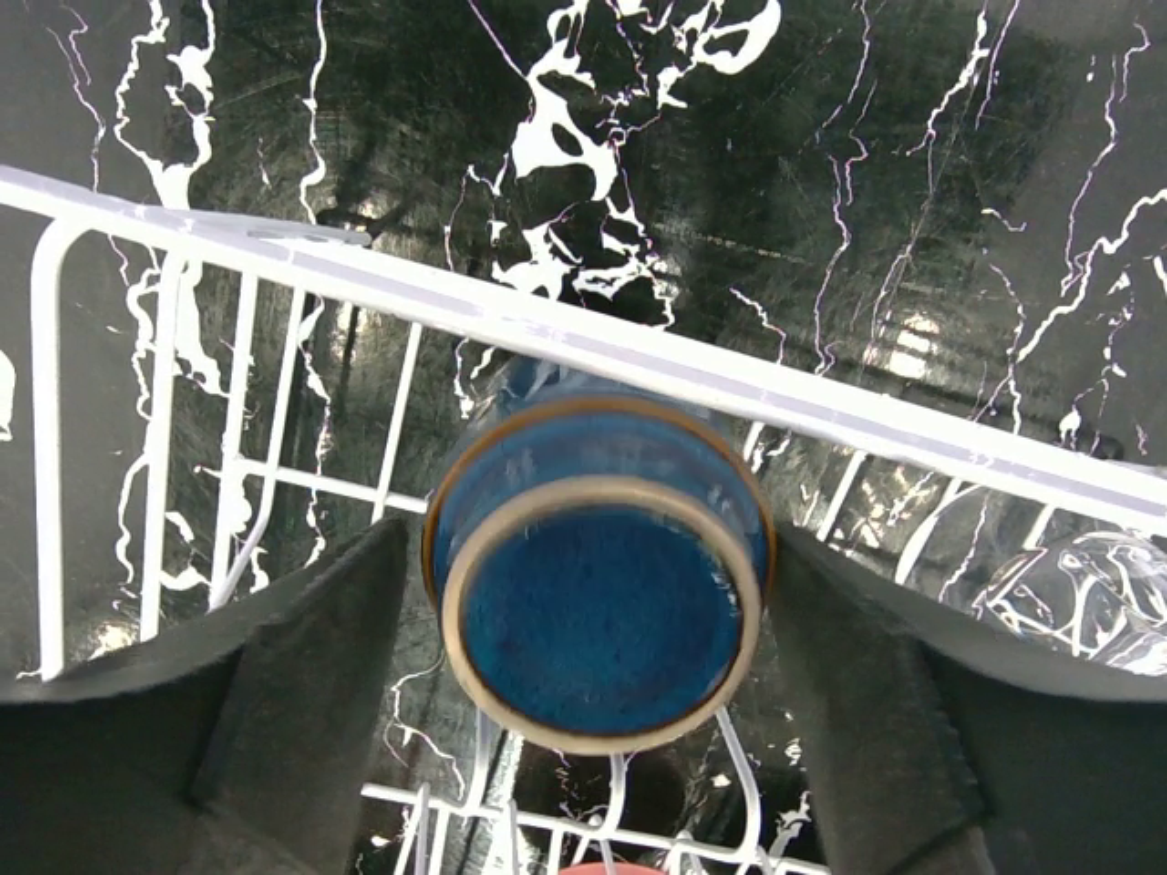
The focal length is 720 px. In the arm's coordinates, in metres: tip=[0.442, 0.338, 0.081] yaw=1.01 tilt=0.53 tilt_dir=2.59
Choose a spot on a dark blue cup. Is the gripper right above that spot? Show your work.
Dark blue cup: at (602, 602)
Where the gripper would land: (582, 538)
Error right in the picture: about 0.004 m
Error up in the picture: about 0.011 m (measured parallel to the ground, though from here the point appears below the landing spot)
Picture right, in the arm's axes = (cos(yaw), sin(yaw)) = (cos(1.01), sin(1.01)) = (0.532, 0.847)
Picture up, in the arm's axes = (-sin(yaw), cos(yaw)) = (-0.847, 0.532)
Move = error right * picture right + error up * picture up = 0.004 * (0.532, 0.847) + 0.011 * (-0.847, 0.532) = (-0.007, 0.009) m
Target = tip + move = (0.442, 0.338) + (-0.007, 0.009) = (0.435, 0.347) m
Distance to move = sqrt((-0.007)^2 + 0.009^2) = 0.011 m
Lined up (within 0.02 m)? 0.011 < 0.02, so yes
